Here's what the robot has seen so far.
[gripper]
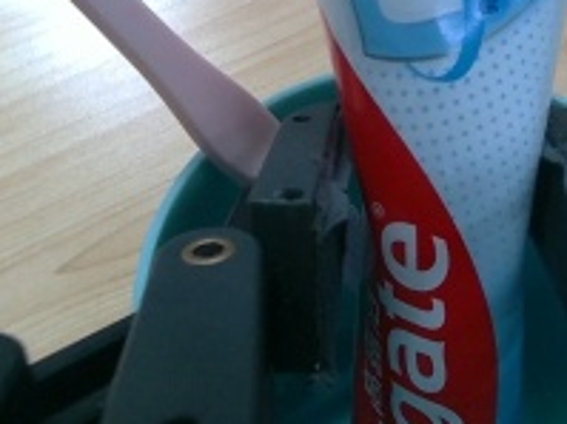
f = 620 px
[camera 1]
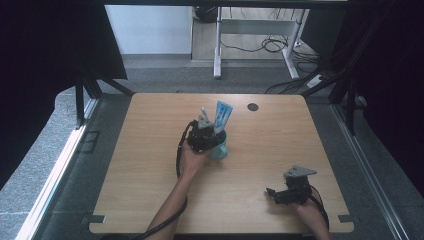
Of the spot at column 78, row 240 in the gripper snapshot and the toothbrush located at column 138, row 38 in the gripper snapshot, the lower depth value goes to the toothbrush located at column 138, row 38 in the gripper snapshot.
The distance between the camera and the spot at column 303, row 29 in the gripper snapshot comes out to 27 cm.
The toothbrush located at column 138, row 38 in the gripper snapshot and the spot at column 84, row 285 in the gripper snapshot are 14 cm apart.
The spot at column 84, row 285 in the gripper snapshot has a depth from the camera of 21 cm.
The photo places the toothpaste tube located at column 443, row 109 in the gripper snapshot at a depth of 7 cm.
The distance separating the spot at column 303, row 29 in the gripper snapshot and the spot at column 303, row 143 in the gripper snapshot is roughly 20 cm.
